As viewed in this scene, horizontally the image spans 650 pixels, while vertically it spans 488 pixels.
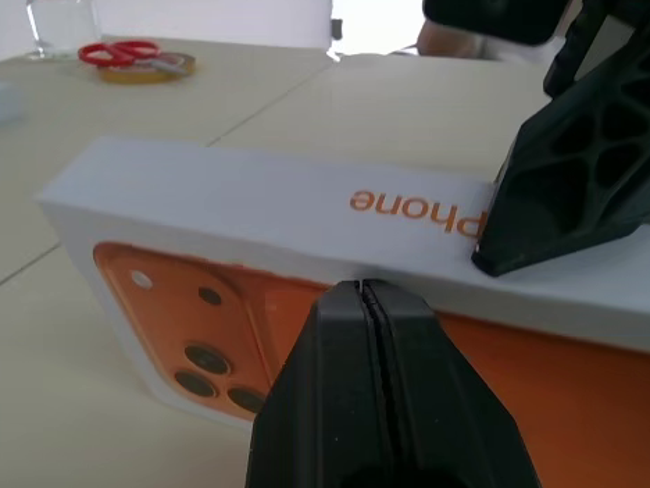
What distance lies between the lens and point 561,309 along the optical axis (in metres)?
0.093

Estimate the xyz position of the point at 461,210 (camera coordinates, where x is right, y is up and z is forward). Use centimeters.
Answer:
(2.6, 0.6, 10.8)

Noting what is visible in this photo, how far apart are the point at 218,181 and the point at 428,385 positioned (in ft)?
0.249

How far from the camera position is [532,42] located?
16.5 centimetres

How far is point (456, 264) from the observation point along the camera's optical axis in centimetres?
9.9

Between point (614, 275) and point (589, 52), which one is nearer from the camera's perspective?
point (614, 275)

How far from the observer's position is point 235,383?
0.156 m

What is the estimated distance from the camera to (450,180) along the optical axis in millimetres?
113

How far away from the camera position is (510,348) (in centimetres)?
10.2

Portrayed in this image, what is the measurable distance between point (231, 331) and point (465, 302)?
2.49 inches

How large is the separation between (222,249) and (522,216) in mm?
60

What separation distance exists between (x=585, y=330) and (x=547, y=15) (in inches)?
4.14

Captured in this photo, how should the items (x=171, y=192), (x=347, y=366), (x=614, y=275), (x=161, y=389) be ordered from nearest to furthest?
1. (x=347, y=366)
2. (x=614, y=275)
3. (x=171, y=192)
4. (x=161, y=389)

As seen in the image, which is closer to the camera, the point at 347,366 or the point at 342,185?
the point at 347,366

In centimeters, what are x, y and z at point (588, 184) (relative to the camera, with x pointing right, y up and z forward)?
(4.6, 1.0, 9.6)

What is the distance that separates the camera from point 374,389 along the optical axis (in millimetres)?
65

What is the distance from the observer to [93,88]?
54.6 cm

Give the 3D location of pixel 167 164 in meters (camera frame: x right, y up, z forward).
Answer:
(-0.038, 0.019, 0.132)

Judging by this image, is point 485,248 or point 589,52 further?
point 589,52

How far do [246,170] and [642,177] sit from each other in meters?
0.079

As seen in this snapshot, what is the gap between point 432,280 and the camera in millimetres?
99

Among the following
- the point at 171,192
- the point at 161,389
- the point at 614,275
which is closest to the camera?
the point at 614,275
